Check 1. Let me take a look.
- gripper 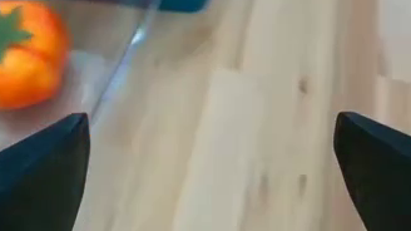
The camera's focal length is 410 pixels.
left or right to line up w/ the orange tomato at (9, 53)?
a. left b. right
a. left
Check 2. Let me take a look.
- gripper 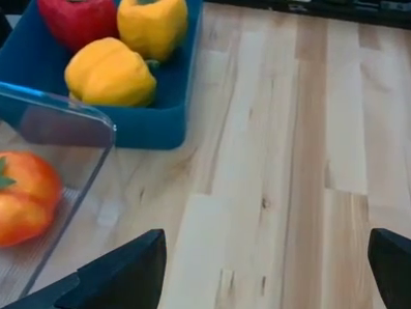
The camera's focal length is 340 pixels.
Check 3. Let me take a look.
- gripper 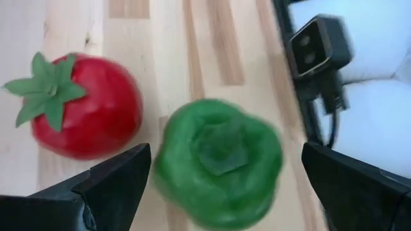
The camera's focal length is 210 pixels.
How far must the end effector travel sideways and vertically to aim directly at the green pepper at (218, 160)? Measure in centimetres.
Left: 0.4 centimeters; down: 1.0 centimeters
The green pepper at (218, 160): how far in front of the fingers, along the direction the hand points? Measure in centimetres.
1.1 centimeters
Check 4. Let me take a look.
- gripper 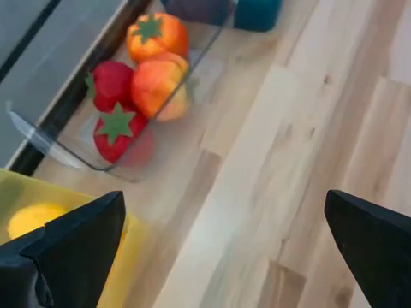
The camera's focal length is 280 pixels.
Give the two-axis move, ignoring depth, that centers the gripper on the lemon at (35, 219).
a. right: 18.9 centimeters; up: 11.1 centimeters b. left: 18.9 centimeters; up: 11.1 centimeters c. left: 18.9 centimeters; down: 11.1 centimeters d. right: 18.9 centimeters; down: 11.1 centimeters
c. left: 18.9 centimeters; down: 11.1 centimeters
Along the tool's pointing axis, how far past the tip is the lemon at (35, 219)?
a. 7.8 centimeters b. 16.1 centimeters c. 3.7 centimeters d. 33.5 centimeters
b. 16.1 centimeters
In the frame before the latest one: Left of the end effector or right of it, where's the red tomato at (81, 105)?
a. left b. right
a. left
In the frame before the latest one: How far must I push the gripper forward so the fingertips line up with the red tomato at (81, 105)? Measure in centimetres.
1.0 centimeters
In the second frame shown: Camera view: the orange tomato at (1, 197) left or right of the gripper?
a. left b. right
a. left
